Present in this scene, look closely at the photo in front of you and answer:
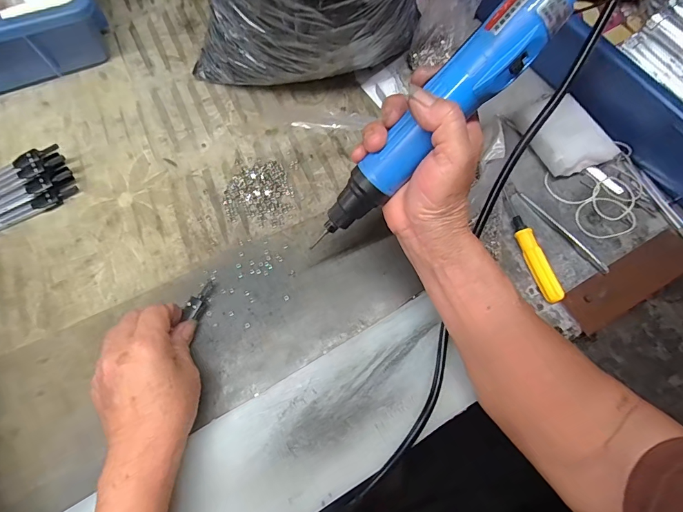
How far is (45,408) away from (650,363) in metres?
1.117

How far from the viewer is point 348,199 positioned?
0.929 ft

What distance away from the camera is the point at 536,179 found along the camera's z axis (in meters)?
0.389

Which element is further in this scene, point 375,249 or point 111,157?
point 111,157

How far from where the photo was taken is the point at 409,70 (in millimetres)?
439

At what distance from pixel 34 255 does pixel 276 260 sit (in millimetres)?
224

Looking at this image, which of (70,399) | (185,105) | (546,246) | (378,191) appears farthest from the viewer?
(185,105)

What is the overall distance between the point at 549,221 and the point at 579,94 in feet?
0.472

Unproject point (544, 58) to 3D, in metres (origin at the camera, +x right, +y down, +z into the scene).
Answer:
(0.213, -0.207, 0.410)

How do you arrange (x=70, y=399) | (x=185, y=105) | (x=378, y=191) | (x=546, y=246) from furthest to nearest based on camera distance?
(x=185, y=105), (x=546, y=246), (x=70, y=399), (x=378, y=191)

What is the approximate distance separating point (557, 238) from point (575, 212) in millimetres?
33

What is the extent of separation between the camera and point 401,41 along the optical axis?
16.50 inches

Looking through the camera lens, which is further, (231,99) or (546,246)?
(231,99)

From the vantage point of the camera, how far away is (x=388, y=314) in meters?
0.335

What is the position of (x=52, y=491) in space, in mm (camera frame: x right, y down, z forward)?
(-215, 175, 291)

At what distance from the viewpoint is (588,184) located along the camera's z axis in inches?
15.12

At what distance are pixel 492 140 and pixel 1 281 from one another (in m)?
0.470

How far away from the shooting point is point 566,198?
37.9 cm

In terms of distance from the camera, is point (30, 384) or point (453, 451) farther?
point (453, 451)

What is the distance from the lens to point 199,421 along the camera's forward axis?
0.309m

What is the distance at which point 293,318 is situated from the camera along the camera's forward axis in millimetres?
342

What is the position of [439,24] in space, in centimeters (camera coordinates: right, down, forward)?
(10.0, -23.7, 40.2)

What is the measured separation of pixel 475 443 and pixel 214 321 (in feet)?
0.917
